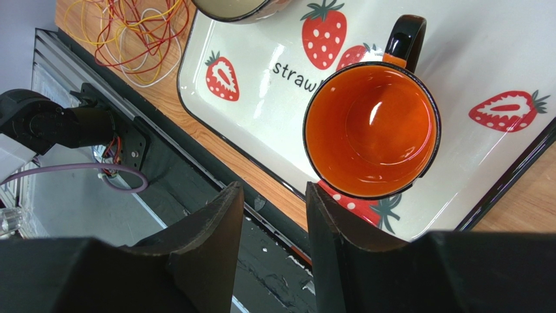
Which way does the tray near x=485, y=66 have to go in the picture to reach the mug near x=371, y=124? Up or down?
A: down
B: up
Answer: A
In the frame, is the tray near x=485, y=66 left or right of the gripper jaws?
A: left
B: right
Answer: B
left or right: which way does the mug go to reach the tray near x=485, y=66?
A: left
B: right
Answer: B
